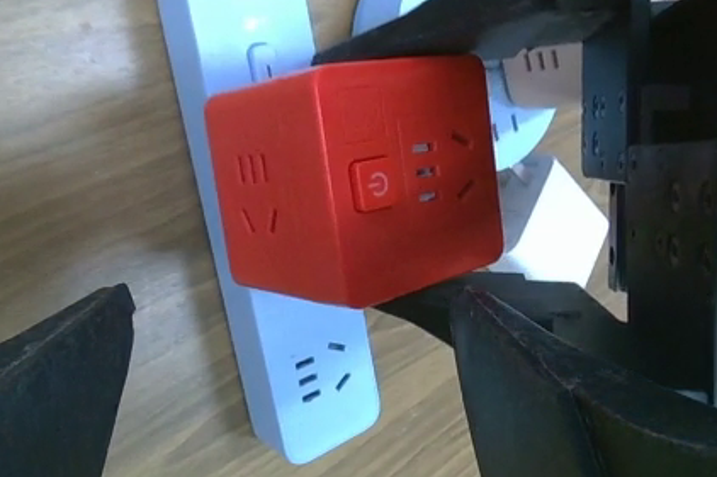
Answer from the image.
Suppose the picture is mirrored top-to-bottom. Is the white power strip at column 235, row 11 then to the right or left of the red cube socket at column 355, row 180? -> Left
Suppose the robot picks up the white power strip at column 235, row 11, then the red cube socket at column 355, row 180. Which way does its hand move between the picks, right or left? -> Right
